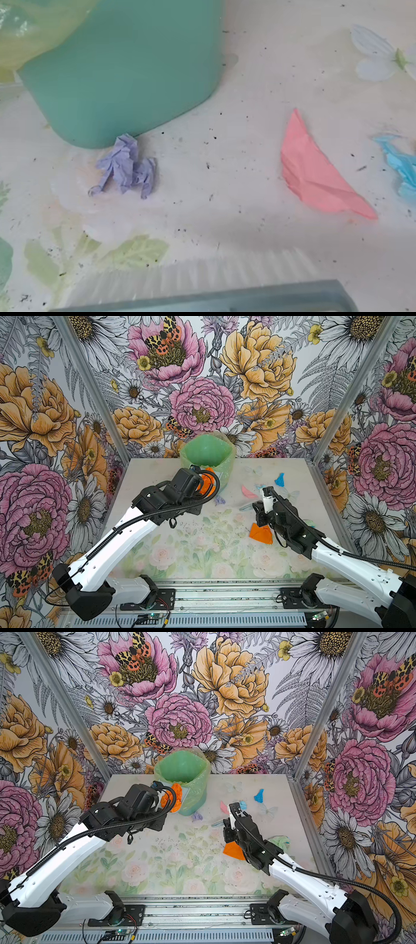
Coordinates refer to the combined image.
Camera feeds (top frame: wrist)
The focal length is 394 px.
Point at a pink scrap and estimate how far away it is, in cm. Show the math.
Position in the image: (316, 172)
Edges: (295, 195), (334, 165)
Size in pixels = sqrt((334 - 295)**2 + (195 - 165)**2) = 49 px
Real size ~ 4.4 cm
Depth = focal length * real size / size in pixels = 394 * 4.4 / 49 = 35.4 cm
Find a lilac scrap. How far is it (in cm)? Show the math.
Position in the image: (126, 172)
Edges: (97, 163), (155, 168)
Size in pixels = sqrt((155 - 97)**2 + (168 - 163)**2) = 58 px
Real size ~ 5.2 cm
Depth = focal length * real size / size in pixels = 394 * 5.2 / 58 = 35.3 cm
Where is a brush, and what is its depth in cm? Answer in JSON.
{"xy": [193, 299], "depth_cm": 10.3}
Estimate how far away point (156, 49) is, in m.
0.314
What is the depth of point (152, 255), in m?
0.313
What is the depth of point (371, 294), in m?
0.282
